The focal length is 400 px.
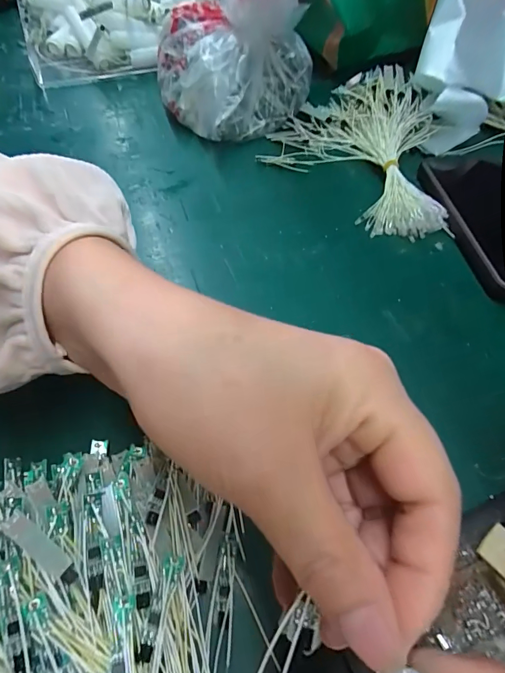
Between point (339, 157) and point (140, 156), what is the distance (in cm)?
18.4

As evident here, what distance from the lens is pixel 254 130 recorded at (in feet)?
1.258

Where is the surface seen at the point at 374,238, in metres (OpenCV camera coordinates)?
(0.097, -0.078, 0.316)

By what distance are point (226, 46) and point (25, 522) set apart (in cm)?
39.6

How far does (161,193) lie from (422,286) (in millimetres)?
226

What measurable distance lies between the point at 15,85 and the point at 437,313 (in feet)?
1.657

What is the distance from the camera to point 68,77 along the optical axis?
1.462 feet

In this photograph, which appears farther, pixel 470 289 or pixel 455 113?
pixel 455 113

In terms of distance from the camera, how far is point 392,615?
3.80 inches

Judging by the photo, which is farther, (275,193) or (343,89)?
(343,89)

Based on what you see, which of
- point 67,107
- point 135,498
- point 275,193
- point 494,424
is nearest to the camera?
point 135,498

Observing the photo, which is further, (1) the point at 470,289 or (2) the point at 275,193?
(2) the point at 275,193

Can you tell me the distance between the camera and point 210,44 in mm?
363

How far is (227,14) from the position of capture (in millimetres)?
375

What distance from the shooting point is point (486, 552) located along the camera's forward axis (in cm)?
17.8

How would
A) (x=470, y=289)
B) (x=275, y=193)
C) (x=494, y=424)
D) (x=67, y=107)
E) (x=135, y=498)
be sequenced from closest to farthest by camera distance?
(x=135, y=498) → (x=494, y=424) → (x=470, y=289) → (x=275, y=193) → (x=67, y=107)

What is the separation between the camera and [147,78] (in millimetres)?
452

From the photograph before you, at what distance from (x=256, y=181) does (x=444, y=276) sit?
17.7cm

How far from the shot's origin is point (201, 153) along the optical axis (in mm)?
374

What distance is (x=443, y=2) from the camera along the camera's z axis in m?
0.352

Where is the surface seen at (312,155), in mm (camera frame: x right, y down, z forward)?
(56, -169, 368)

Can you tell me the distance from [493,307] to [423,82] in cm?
23.3

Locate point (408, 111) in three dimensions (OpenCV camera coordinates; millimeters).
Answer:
(146, -211, 371)
